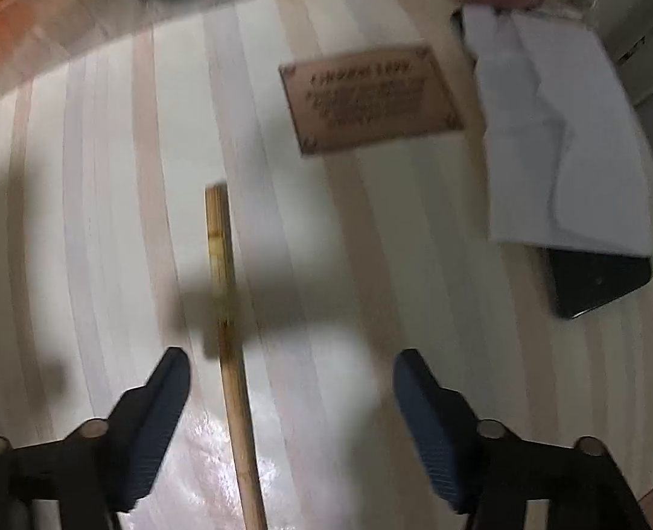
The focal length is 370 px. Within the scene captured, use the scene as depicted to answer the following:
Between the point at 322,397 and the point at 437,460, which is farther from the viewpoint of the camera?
the point at 322,397

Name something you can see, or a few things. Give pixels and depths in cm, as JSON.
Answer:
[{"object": "black phone", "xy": [595, 280], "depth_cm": 14.1}, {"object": "white cloth", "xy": [553, 138], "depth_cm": 13.8}, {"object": "brown label", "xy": [369, 99], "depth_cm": 14.8}]

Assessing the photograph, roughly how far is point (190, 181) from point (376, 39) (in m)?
0.109

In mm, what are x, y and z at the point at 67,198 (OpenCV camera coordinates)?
(-117, -30, 138)

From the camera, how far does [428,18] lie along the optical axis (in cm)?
15.4

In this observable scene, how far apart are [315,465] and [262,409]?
0.104 feet

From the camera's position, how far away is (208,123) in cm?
14.4

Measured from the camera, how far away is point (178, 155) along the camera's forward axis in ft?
0.467

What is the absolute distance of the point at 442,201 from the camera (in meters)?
0.145

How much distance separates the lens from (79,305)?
13.4 cm

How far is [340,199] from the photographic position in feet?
0.470

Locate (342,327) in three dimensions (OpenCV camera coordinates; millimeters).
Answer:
(6, 23, 138)

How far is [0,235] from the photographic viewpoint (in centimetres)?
13.4

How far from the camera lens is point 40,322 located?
0.132m

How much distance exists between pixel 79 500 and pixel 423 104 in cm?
17.5

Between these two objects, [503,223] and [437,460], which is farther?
[503,223]

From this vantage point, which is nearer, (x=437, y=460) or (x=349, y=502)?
(x=437, y=460)

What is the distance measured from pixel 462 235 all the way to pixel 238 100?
109 millimetres
